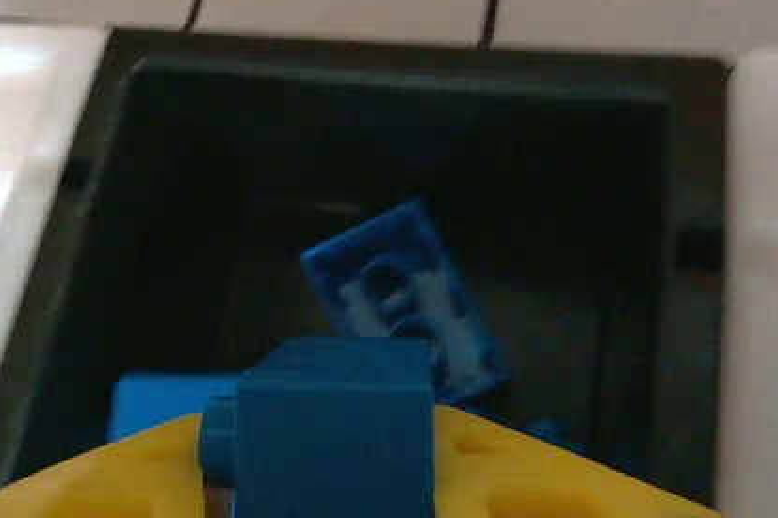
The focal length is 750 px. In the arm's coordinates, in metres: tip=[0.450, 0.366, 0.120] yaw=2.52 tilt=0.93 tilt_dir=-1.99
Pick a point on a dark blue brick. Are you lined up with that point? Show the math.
Dark blue brick: at (332, 464)
Spot straight below the gripper: (315, 453)
Error right in the image: about 0.008 m
Error up in the image: about -0.003 m
Image right, in the arm's axes = (cos(yaw), sin(yaw)) = (cos(2.52), sin(2.52)) = (-0.813, 0.582)
Image up, in the arm's axes = (-sin(yaw), cos(yaw)) = (-0.582, -0.813)
Move = error right * image right + error up * image up = 0.008 * (-0.813, 0.582) + (-0.003) * (-0.582, -0.813) = (-0.005, 0.007) m
Goal = tip + move = (0.450, 0.366) + (-0.005, 0.007) = (0.445, 0.373) m
Distance to move = sqrt((-0.005)^2 + 0.007^2) = 0.009 m
Lined up (within 0.02 m)? 0.009 < 0.02, so yes
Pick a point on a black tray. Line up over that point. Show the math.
Black tray: at (392, 59)
Spot straight below the gripper: (315, 453)
Error right in the image: about 0.010 m
Error up in the image: about 0.071 m
Image right, in the arm's axes = (cos(yaw), sin(yaw)) = (cos(2.52), sin(2.52)) = (-0.813, 0.582)
Image up, in the arm's axes = (-sin(yaw), cos(yaw)) = (-0.582, -0.813)
Move = error right * image right + error up * image up = 0.010 * (-0.813, 0.582) + 0.071 * (-0.582, -0.813) = (-0.049, -0.052) m
Goal = tip + move = (0.450, 0.366) + (-0.049, -0.052) = (0.401, 0.314) m
Distance to move = sqrt((-0.049)^2 + (-0.052)^2) = 0.071 m
Lined up already (within 0.02 m)? 0.071 >= 0.02, so no
